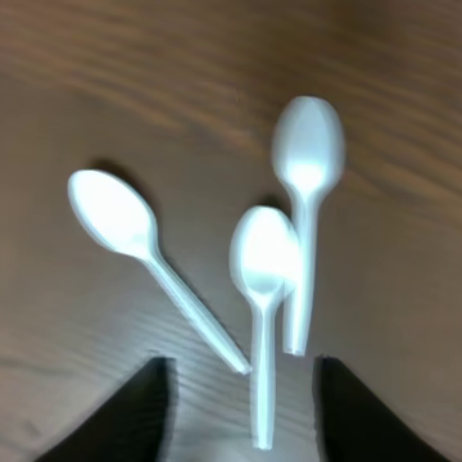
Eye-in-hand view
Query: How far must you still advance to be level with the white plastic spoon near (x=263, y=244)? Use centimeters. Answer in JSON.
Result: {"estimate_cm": 16.7}
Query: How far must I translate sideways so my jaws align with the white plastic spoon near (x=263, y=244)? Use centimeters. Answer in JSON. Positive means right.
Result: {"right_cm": 1.6}
